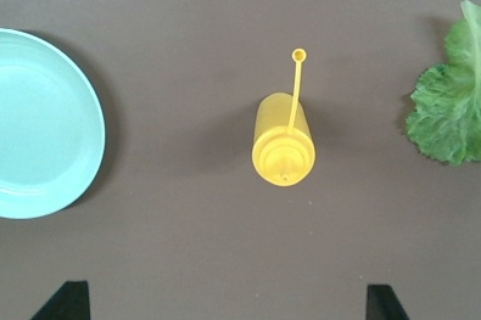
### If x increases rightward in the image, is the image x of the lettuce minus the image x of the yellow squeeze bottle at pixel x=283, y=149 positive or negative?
Positive.

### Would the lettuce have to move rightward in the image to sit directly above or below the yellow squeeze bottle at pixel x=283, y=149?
No.

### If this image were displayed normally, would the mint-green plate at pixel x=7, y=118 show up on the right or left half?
Left.

